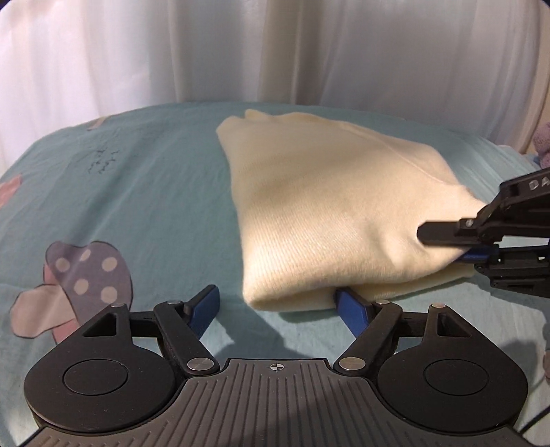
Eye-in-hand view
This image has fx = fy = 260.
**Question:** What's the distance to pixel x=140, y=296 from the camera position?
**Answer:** The estimated depth of pixel x=140, y=296 from the camera is 16.3 centimetres.

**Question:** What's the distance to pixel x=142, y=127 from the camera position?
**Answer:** The estimated depth of pixel x=142, y=127 from the camera is 37.9 centimetres.

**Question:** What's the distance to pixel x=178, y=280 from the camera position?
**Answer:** The estimated depth of pixel x=178, y=280 from the camera is 17.5 centimetres.

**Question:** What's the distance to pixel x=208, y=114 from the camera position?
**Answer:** The estimated depth of pixel x=208, y=114 from the camera is 40.3 centimetres.

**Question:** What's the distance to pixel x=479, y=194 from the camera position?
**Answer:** The estimated depth of pixel x=479, y=194 from the camera is 27.9 centimetres.

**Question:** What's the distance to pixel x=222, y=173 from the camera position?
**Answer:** The estimated depth of pixel x=222, y=173 from the camera is 26.9 centimetres.

